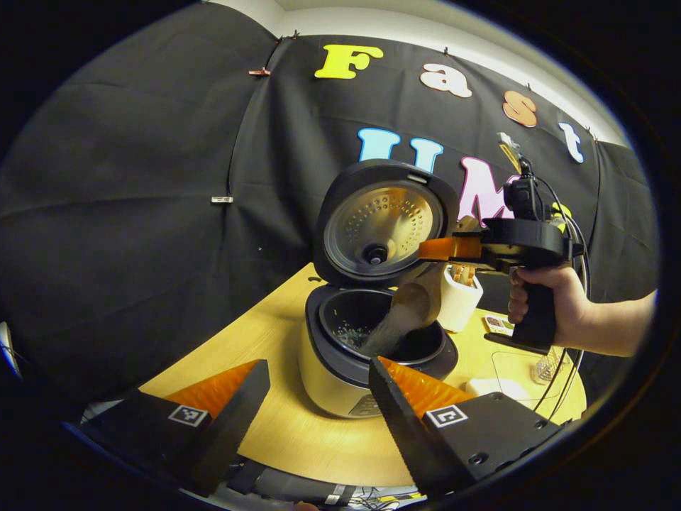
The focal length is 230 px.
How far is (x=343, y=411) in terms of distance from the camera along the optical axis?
241mm

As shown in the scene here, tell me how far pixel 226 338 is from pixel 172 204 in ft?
1.84

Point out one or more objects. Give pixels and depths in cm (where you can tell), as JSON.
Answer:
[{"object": "white chopstick holder", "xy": [460, 302], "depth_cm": 56.7}, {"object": "rice cooker", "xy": [334, 368], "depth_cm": 23.3}, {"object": "clear container", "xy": [515, 368]}, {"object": "wooden spoon", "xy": [418, 302]}]

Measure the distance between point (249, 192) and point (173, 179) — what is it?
350mm

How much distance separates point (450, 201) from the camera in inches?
12.90

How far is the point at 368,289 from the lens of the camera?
42.4 centimetres

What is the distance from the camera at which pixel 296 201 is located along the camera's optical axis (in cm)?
88.8

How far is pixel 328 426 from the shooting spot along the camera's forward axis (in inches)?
10.23

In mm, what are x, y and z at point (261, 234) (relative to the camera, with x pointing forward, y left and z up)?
(942, 343, 106)

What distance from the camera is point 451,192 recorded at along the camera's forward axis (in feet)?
1.03

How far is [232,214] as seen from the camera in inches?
34.54

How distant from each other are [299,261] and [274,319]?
48.1 cm

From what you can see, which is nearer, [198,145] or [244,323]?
[244,323]

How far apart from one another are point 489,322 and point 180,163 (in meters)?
1.26

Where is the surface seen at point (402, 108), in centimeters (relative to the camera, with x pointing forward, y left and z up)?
(71.4, -26.9, 67.8)

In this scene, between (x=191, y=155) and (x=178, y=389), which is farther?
(x=191, y=155)

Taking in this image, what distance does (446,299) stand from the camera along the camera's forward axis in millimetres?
589
